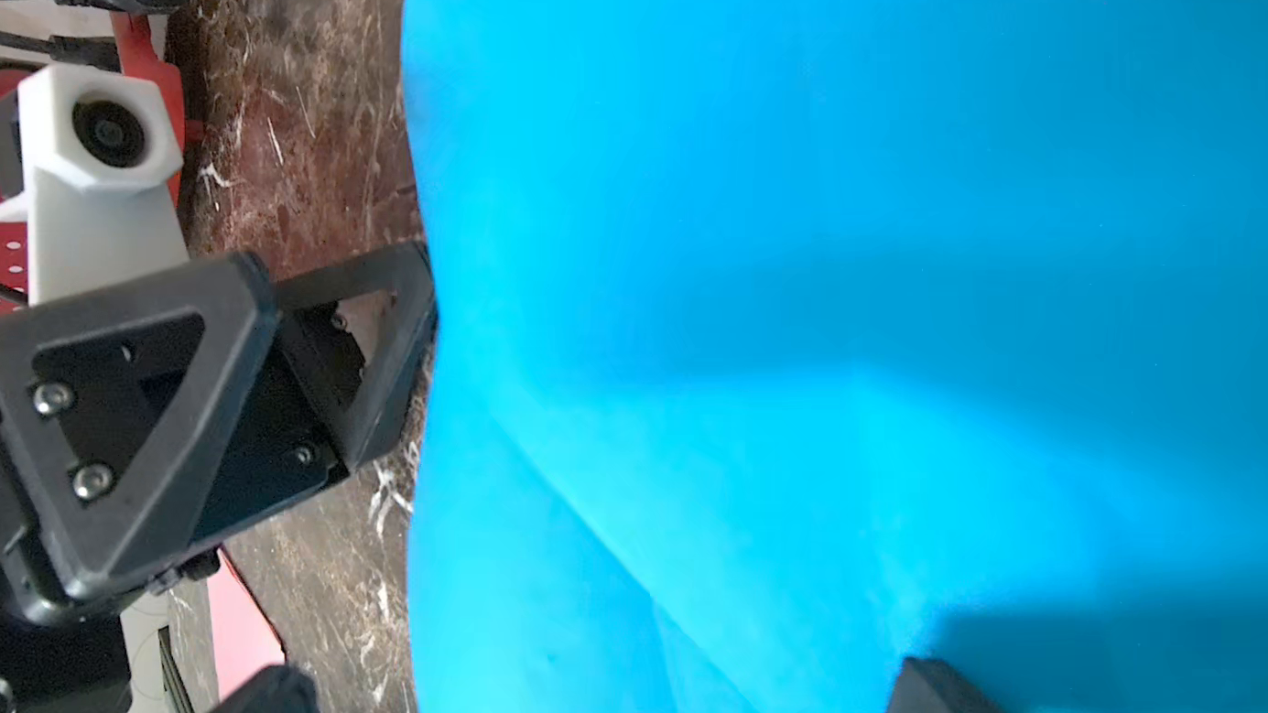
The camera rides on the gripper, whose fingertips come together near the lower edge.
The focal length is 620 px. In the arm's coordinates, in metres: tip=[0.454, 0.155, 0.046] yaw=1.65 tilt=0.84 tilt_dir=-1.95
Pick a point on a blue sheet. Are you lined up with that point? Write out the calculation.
Blue sheet: at (950, 135)
Going straight down, the gripper lands at: (734, 607)
Offset right in the picture ≈ 0.034 m
Offset up in the picture ≈ 0.079 m
Picture right, in the arm's axes = (cos(yaw), sin(yaw)) = (cos(1.65), sin(1.65)) = (-0.079, 0.997)
Picture up, in the arm's axes = (-sin(yaw), cos(yaw)) = (-0.997, -0.079)
Move = offset right × picture right + offset up × picture up = 0.034 × (-0.079, 0.997) + 0.079 × (-0.997, -0.079) = (-0.081, 0.028) m
Goal = tip + move = (0.454, 0.155) + (-0.081, 0.028) = (0.373, 0.183) m
Length of the move = √((-0.081)² + 0.028²) = 0.086 m
Lined up (within 0.02 m)? 0.086 ≥ 0.02, so no
